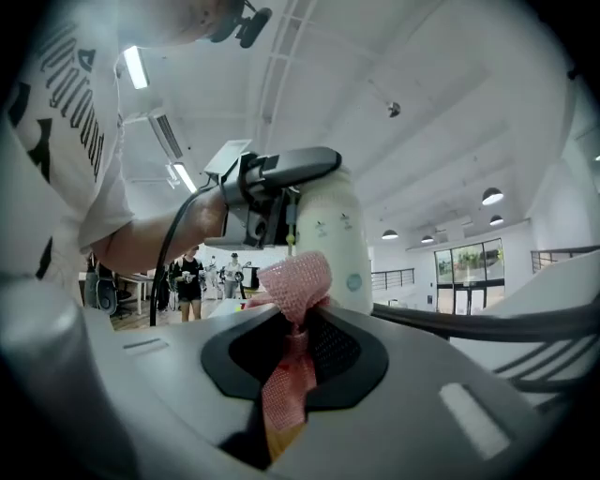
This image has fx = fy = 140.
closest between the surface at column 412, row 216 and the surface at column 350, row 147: The surface at column 350, row 147
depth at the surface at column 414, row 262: 5.9 m
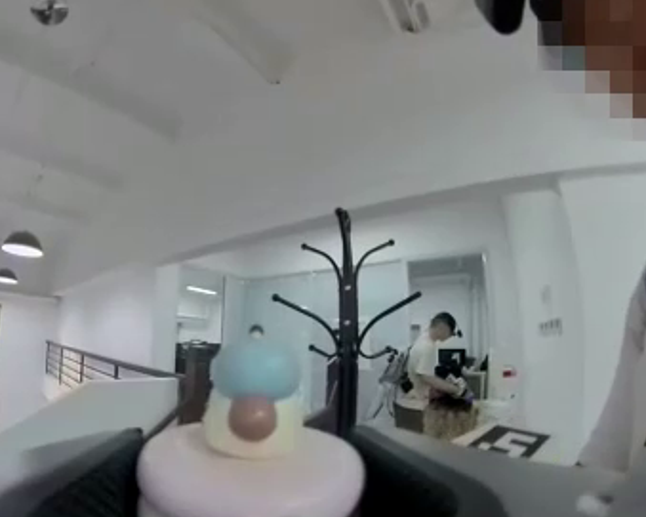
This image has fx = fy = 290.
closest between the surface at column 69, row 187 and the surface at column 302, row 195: The surface at column 302, row 195
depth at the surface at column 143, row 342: 2.9 m
